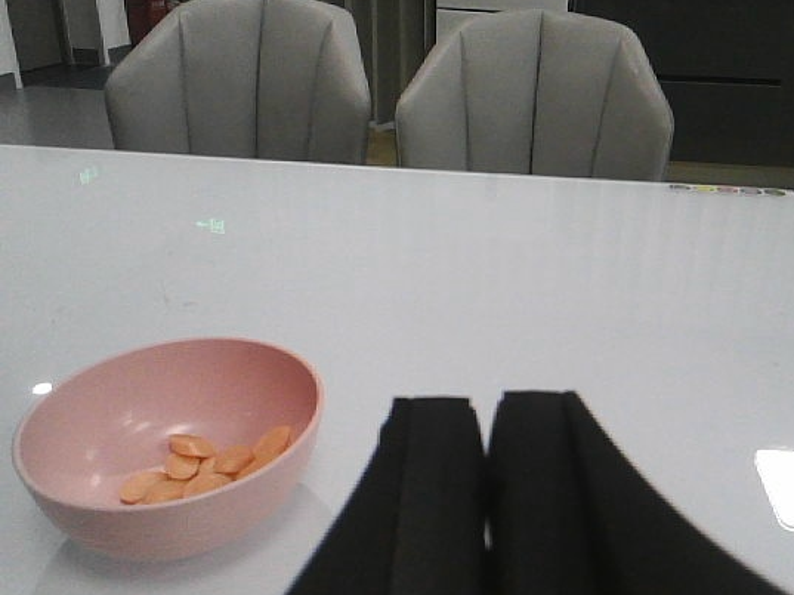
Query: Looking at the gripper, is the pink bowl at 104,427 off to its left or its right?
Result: Left
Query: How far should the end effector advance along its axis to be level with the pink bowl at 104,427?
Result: Around 8.0 inches
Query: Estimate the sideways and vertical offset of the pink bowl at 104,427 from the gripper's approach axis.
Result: Left: 7.1 inches, down: 5.2 inches
